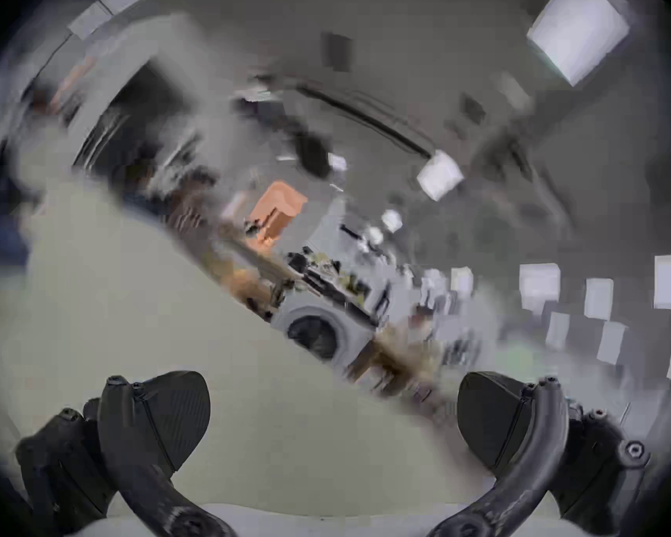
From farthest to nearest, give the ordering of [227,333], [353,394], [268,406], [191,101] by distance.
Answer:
[191,101]
[353,394]
[227,333]
[268,406]

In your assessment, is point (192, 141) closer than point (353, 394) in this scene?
No

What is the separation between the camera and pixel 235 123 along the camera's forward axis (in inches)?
171.79

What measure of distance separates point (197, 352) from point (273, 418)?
210mm

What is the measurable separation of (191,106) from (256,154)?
7.816 feet

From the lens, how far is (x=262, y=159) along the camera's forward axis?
5555 mm

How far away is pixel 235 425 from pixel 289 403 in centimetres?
20.8

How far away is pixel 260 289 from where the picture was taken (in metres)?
1.736

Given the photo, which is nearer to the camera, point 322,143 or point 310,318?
point 310,318

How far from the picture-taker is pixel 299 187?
6214mm

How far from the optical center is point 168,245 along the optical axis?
68.9 cm

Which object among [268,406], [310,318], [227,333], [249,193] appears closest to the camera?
[268,406]

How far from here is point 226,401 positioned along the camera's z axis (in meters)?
0.326

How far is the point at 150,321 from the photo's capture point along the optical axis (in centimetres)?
32.7

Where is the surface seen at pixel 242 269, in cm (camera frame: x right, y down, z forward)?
(-81.7, 0.7, 184.8)

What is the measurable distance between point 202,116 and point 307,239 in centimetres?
429.9

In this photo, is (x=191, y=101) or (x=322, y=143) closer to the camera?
(x=191, y=101)

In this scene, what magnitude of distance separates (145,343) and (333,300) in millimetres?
1130

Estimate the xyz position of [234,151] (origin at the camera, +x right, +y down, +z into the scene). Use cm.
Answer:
(-269.7, -313.6, 500.8)

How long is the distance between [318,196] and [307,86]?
3138mm

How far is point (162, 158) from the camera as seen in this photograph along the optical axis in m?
3.176

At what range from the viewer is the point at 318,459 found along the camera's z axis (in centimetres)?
35.0

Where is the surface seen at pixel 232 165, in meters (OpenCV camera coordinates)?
(-2.869, -2.856, 5.315)
